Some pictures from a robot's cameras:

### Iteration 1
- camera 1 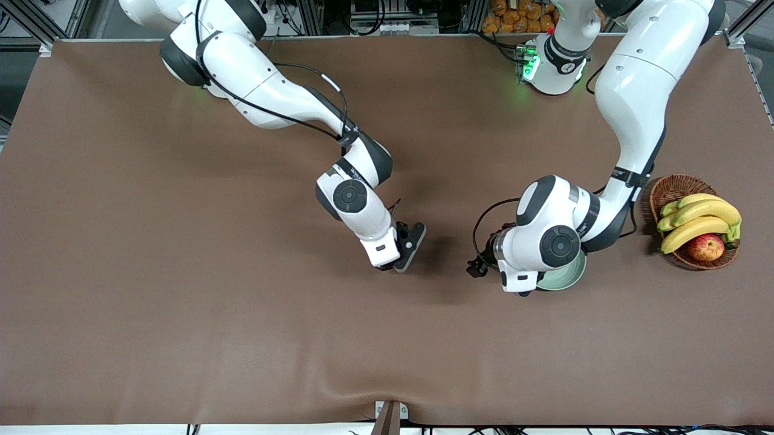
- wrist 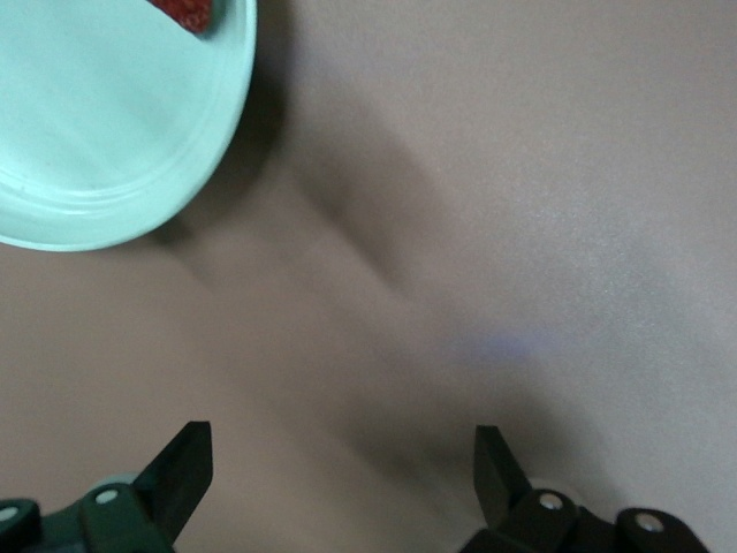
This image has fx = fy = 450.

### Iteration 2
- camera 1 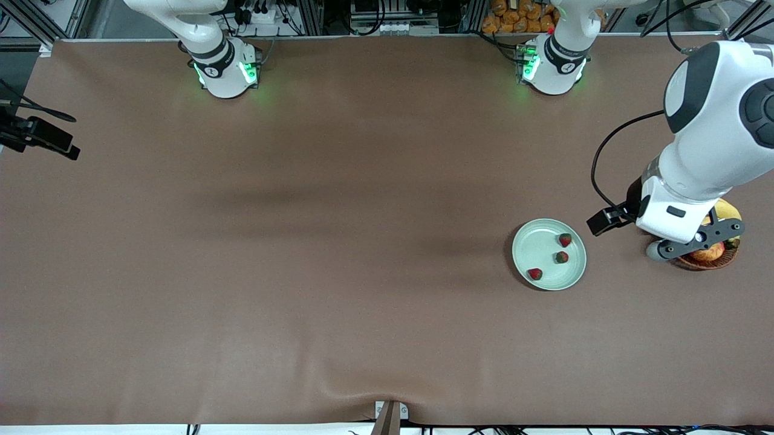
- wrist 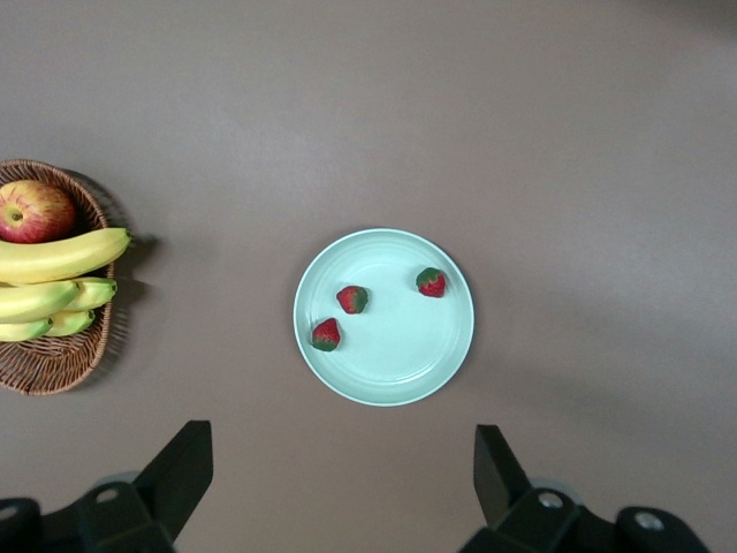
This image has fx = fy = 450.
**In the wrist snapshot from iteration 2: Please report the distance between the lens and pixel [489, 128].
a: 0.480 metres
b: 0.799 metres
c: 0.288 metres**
a: 0.480 metres

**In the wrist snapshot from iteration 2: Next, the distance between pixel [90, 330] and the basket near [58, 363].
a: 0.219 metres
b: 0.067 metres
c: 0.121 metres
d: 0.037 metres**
b: 0.067 metres

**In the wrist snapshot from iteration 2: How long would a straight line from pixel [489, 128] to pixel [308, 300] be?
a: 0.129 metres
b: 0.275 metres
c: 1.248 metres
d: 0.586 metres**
b: 0.275 metres

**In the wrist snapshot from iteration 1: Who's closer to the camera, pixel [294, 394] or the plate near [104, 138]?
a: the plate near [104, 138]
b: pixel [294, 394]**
a: the plate near [104, 138]

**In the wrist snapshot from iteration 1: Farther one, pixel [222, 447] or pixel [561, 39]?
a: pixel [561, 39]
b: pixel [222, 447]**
b: pixel [222, 447]

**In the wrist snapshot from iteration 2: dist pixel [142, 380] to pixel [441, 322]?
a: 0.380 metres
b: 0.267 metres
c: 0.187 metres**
a: 0.380 metres

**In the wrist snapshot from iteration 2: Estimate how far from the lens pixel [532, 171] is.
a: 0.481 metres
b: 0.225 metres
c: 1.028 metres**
a: 0.481 metres

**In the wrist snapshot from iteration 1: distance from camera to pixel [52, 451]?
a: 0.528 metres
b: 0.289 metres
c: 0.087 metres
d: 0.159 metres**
b: 0.289 metres

